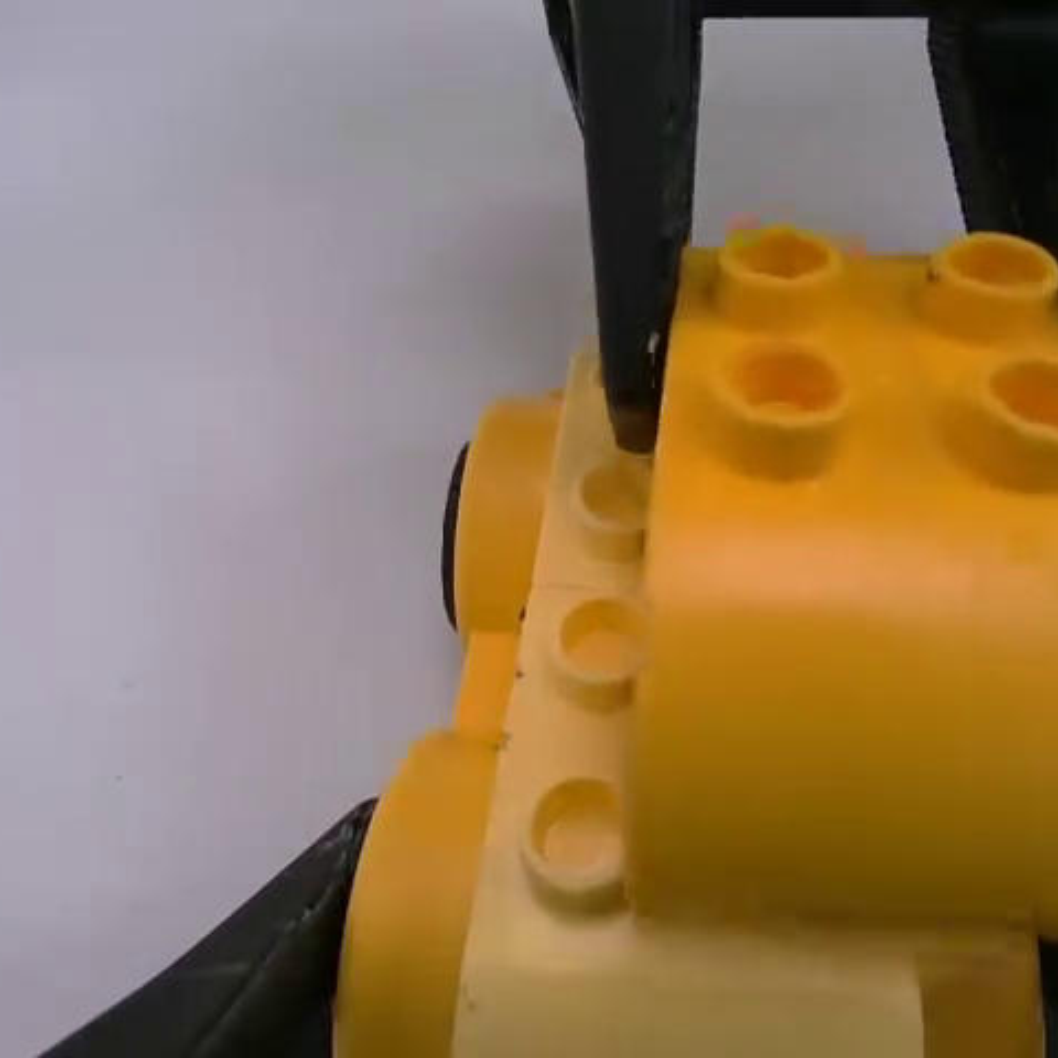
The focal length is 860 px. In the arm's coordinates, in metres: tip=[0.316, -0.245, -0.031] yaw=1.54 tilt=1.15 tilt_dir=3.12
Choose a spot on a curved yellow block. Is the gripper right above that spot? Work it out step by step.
Curved yellow block: at (915, 684)
Going straight down, the gripper lands at: (642, 849)
Gap right in the picture ≈ 0.017 m
Gap up in the picture ≈ -0.009 m, ignoring height (the point only appears above the landing spot because of the viewpoint)
Picture right, in the arm's axes = (cos(yaw), sin(yaw)) = (cos(1.54), sin(1.54)) = (0.031, 1.000)
Picture up, in the arm's axes = (-sin(yaw), cos(yaw)) = (-1.000, 0.031)
Move = gap right × picture right + gap up × picture up = 0.017 × (0.031, 1.000) + (-0.009) × (-1.000, 0.031) = (0.010, 0.017) m
New position = tip + move = (0.316, -0.245) + (0.010, 0.017) = (0.326, -0.228) m
Distance to move = √(0.010² + 0.017²) = 0.01972 m
Lined up (within 0.02 m)? 0.01972 < 0.02, so yes
